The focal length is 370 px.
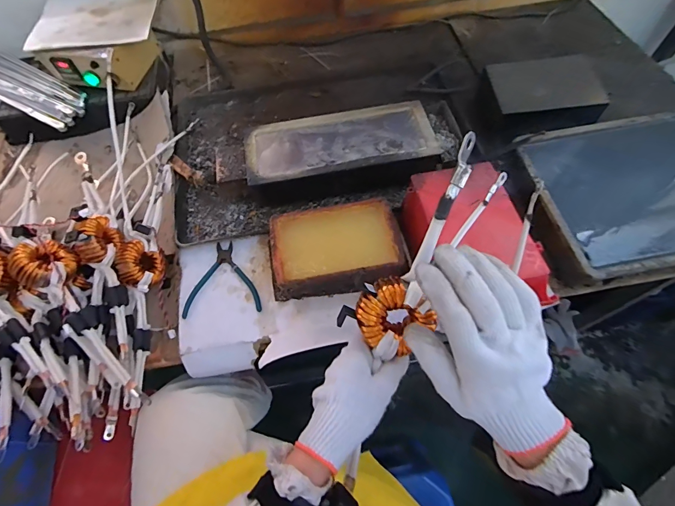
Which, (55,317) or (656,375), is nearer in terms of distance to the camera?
(55,317)

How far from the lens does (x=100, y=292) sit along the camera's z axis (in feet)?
1.918

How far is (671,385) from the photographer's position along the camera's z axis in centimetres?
138.6

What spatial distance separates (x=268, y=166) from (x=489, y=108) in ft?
1.500

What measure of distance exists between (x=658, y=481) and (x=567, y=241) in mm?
1019

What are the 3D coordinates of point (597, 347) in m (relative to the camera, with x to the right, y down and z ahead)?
(0.978, 0.354, 1.385)

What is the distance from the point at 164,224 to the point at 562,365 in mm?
1497

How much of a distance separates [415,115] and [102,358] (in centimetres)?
65.1

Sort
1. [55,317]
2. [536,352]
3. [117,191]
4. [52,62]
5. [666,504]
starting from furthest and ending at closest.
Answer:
[666,504] → [52,62] → [117,191] → [55,317] → [536,352]

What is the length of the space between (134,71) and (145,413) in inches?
27.84

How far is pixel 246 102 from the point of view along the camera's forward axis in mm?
856

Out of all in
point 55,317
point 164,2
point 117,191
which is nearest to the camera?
point 55,317

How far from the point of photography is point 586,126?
0.702 meters

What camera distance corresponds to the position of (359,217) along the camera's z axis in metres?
0.612

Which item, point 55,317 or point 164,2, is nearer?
point 55,317

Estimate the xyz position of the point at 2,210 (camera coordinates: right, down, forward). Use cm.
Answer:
(-69.7, -8.9, 75.9)

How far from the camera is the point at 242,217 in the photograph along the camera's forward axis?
2.274 feet

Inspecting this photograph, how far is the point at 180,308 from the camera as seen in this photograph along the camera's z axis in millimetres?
611

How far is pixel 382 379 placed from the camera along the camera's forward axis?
1.210 ft

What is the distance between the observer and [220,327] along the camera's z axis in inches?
23.40

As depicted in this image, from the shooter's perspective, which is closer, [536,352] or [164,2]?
[536,352]

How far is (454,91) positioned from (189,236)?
639 mm

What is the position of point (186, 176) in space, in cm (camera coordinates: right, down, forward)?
(-29.3, -14.9, 71.0)
